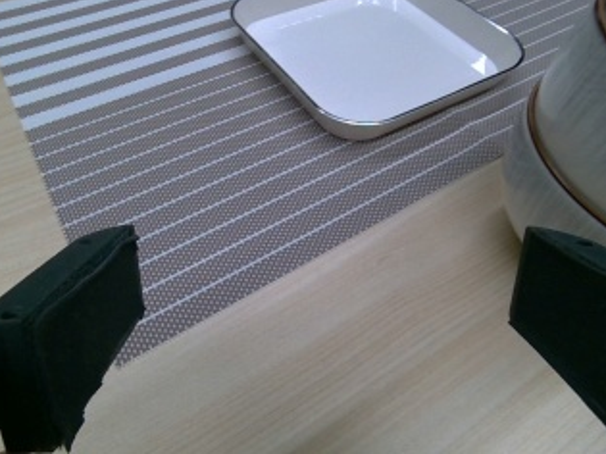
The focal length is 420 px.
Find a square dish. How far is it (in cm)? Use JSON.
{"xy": [378, 54], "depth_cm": 28.0}
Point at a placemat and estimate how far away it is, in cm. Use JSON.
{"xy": [181, 151], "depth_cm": 22.8}
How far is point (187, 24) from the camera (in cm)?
29.8
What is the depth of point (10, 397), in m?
0.060
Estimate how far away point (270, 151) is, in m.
0.230
